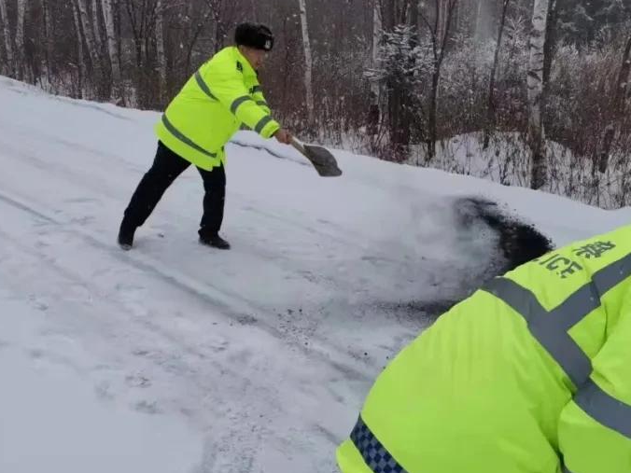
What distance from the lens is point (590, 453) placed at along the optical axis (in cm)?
109

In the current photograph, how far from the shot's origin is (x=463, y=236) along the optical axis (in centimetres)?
515

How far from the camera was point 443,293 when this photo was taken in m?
4.37

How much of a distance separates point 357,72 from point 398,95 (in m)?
6.38

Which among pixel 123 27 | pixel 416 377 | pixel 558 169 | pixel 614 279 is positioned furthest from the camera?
pixel 123 27

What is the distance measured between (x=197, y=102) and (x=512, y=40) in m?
10.7

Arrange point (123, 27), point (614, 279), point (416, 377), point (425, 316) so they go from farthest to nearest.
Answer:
point (123, 27)
point (425, 316)
point (416, 377)
point (614, 279)

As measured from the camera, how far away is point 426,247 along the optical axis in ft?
16.5

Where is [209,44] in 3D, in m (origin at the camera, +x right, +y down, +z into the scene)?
(-3.05, -5.61, 19.61)

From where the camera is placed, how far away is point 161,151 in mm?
4734

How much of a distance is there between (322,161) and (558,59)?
416 inches

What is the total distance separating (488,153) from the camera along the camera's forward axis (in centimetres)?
923

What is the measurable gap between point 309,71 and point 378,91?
1892 millimetres

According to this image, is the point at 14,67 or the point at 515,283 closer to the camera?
the point at 515,283

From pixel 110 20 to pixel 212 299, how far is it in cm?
1127

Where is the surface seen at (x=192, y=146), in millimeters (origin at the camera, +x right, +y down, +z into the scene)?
(-826, -607, 4547)

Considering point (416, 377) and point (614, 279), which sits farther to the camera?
point (416, 377)

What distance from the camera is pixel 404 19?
985cm

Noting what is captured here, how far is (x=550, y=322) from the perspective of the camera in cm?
118

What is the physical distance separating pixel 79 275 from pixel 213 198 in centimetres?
107

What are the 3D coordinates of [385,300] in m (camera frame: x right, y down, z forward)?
(0.46, 0.43, 4.25)

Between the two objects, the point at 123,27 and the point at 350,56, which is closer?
the point at 350,56

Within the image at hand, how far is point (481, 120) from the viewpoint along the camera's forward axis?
33.2 feet
